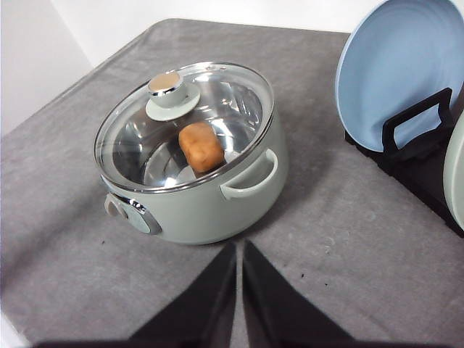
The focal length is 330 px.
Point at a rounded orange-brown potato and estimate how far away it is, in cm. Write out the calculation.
Pixel: (200, 145)
Edge pixels: (184, 154), (217, 138)
Span in the image = √((217 - 184)² + (154 - 138)²) = 37 px
Physical span ≈ 4.9 cm
Distance = focal length × physical span / span in the image = 330 × 4.9 / 37 = 43.7 cm
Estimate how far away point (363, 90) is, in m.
0.429
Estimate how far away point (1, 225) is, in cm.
57.3
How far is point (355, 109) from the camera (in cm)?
42.9
